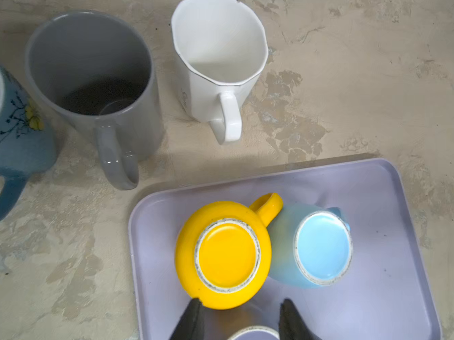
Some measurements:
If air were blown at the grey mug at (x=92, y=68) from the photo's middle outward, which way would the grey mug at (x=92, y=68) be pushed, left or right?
left
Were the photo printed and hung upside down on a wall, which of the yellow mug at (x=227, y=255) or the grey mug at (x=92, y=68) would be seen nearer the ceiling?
the yellow mug
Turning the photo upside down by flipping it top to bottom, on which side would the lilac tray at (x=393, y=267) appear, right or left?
right
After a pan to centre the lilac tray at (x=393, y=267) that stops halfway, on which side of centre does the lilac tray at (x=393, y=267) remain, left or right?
right
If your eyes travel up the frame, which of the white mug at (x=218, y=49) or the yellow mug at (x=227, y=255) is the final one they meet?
the white mug
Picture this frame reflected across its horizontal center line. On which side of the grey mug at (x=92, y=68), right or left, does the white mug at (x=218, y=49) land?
right
